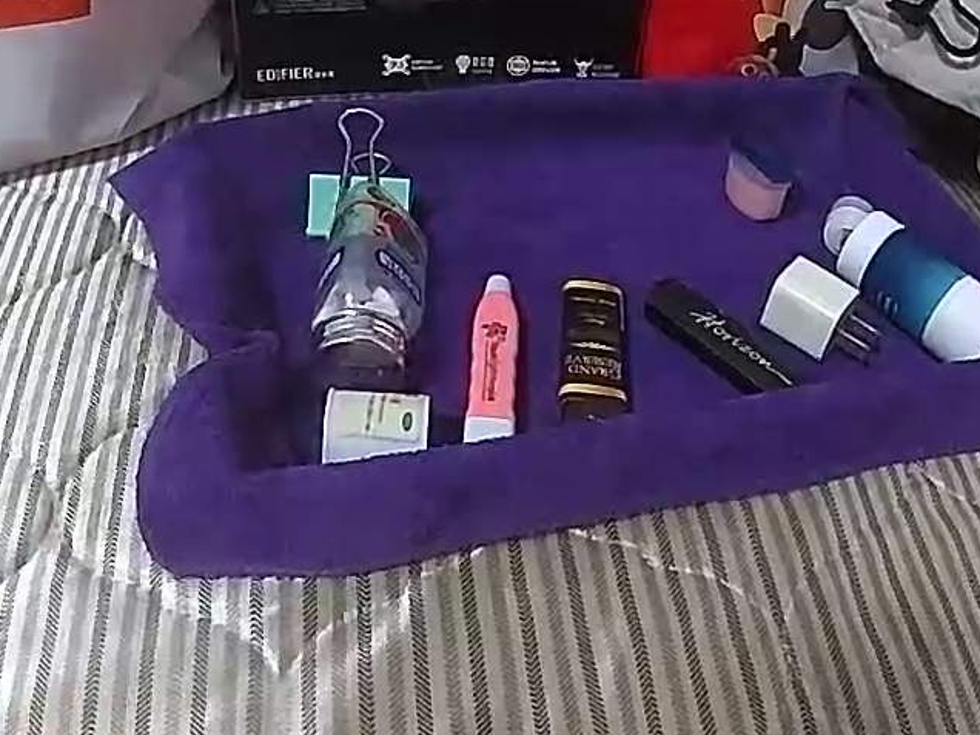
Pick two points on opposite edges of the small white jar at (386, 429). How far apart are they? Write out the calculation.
Real span ≈ 3.1 cm
Edges: (323, 425), (429, 433)
Apparent span = √((429 - 323)² + (433 - 425)²) = 106 px
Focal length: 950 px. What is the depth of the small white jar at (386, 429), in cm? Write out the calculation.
Distance from the camera = focal length · real span / apparent span = 950 · 3.1 / 106 = 27.8 cm
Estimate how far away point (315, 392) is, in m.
0.321
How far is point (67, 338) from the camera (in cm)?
35.3
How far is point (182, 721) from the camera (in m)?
0.253
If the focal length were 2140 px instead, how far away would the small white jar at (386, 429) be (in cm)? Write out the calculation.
Distance from the camera = focal length · real span / apparent span = 2140 · 3.1 / 106 = 62.6 cm
